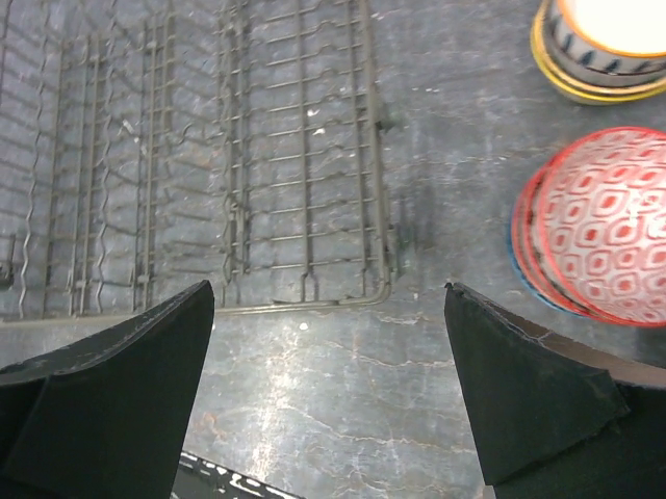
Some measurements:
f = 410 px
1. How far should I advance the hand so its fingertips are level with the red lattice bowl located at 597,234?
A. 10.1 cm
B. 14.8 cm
A.
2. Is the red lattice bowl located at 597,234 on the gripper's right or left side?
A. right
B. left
A.
